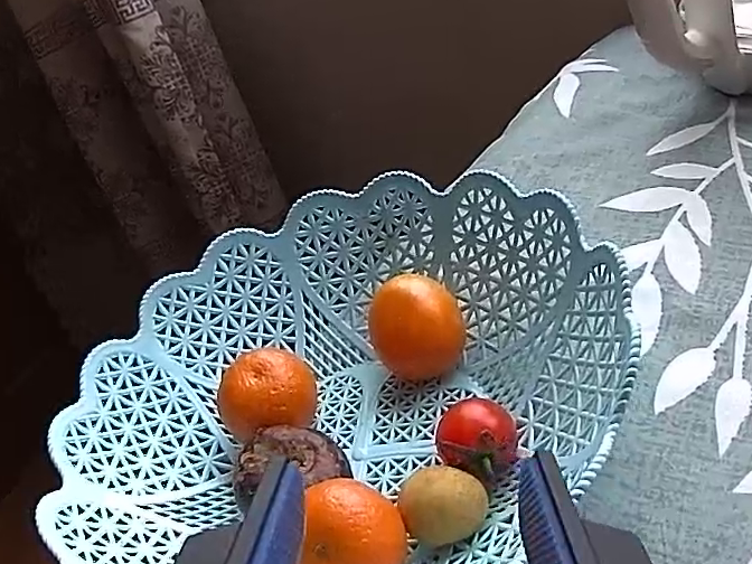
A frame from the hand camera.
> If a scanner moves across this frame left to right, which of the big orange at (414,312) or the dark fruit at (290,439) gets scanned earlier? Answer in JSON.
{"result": "the dark fruit"}
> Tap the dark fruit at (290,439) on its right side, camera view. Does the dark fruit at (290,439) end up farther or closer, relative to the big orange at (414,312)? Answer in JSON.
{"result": "farther"}
